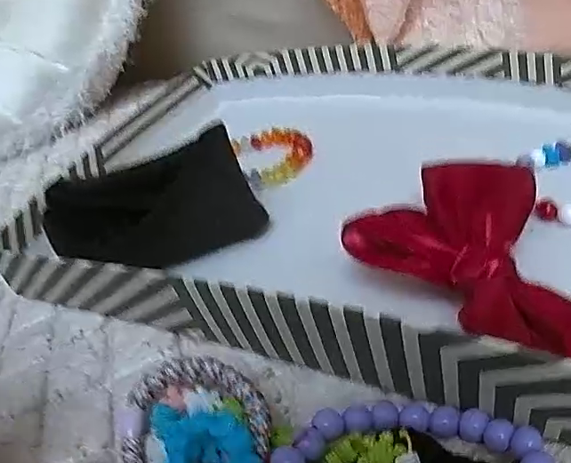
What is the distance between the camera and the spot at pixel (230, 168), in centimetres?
25.4 cm
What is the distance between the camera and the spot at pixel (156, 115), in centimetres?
37.0 cm
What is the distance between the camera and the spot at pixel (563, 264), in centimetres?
19.6 cm
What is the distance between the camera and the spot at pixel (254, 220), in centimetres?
25.0 cm
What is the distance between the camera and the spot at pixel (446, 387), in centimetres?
14.9 cm
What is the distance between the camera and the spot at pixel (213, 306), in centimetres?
18.5 cm
